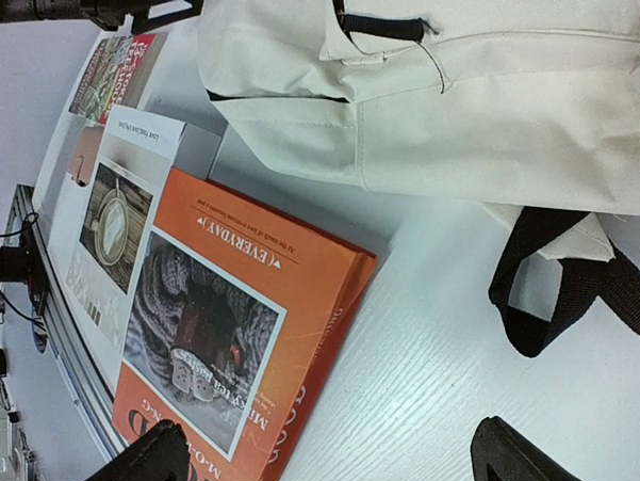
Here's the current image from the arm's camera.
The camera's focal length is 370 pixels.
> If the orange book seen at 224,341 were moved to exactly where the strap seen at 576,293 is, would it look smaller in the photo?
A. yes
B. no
B
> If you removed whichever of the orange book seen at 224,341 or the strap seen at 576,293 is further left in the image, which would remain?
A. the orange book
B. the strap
B
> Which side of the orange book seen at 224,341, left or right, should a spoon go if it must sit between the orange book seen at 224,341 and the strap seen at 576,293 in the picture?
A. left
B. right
B
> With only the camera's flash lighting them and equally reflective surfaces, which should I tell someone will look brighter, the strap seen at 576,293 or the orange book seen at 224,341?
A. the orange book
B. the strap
B
